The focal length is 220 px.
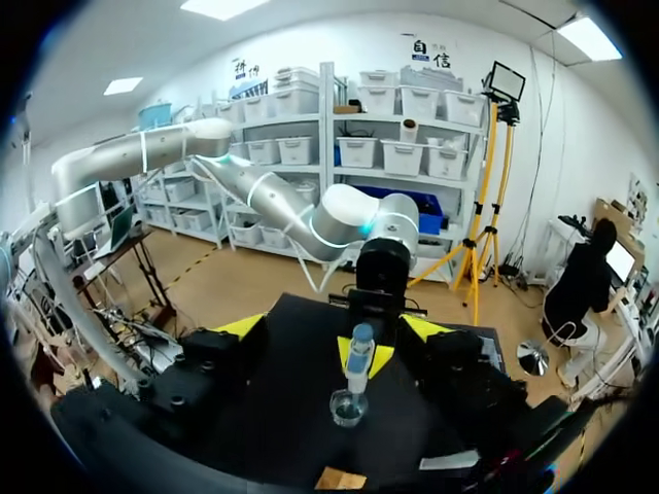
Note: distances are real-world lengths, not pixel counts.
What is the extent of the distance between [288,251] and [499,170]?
2.240 meters

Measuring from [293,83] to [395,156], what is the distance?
3.184 feet

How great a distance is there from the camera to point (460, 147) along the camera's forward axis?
1131 millimetres

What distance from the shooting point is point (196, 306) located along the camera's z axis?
5.073 feet

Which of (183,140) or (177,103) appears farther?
(177,103)

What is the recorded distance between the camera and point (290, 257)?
2239mm

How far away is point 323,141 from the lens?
59.48 inches

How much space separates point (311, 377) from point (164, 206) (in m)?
3.732

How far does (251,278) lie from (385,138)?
5.791 feet

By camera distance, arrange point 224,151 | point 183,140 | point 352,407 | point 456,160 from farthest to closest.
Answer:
point 456,160 > point 224,151 > point 183,140 > point 352,407

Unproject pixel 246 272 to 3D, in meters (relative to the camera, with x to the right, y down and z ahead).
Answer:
(-0.858, 0.315, 2.014)

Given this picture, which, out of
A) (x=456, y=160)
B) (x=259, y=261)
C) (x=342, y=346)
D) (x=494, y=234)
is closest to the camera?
(x=342, y=346)

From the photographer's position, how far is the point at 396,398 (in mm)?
359

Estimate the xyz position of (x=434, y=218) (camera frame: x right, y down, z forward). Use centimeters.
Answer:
(73.3, -15.8, 146.5)

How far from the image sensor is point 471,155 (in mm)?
1507

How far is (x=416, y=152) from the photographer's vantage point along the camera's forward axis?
1.278 m

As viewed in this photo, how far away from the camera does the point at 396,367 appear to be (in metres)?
0.430

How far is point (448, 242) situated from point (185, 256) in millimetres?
2970

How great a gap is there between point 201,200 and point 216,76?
170.0 centimetres

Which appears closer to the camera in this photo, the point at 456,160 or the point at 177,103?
the point at 456,160

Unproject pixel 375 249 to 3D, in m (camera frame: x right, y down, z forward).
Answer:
(0.048, 0.011, 0.247)

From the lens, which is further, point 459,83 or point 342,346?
point 459,83

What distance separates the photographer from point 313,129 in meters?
1.907
